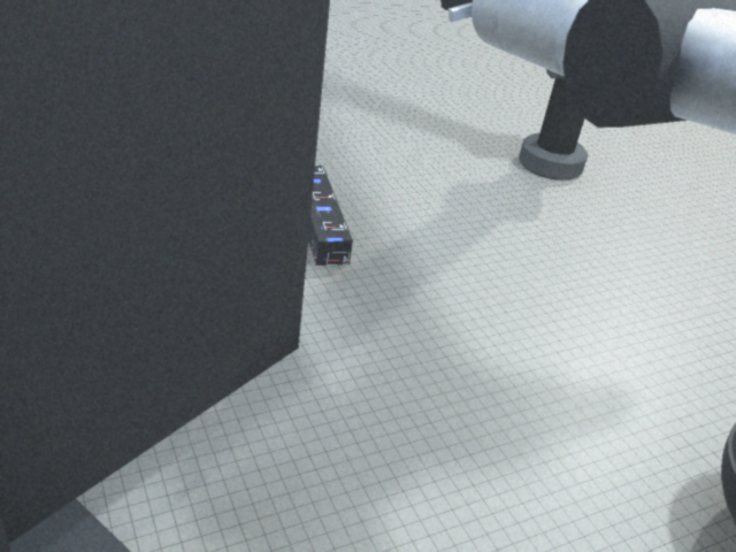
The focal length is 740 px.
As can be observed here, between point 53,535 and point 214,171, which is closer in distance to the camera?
point 214,171

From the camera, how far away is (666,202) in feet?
3.732

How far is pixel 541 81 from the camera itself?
1.519 metres

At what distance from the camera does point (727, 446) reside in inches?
24.33

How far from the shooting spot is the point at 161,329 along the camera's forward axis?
489mm

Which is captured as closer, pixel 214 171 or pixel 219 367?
pixel 214 171

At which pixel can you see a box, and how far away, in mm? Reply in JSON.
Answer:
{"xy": [328, 224], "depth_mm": 897}

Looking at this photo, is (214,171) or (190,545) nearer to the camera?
(214,171)

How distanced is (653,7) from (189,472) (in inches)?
19.40

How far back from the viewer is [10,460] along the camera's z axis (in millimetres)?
434

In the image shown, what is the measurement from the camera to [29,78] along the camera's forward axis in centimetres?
33.7

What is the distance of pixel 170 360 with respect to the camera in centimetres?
51.2

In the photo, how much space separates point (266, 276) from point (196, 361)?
8.1 cm

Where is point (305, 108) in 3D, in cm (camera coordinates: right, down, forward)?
(-4.3, -11.4, 50.5)

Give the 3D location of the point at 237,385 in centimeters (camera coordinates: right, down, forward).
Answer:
(-10.5, 8.9, 59.6)

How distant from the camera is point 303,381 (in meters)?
0.725

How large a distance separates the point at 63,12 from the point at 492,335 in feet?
1.931

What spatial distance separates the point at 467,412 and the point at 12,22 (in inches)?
20.87
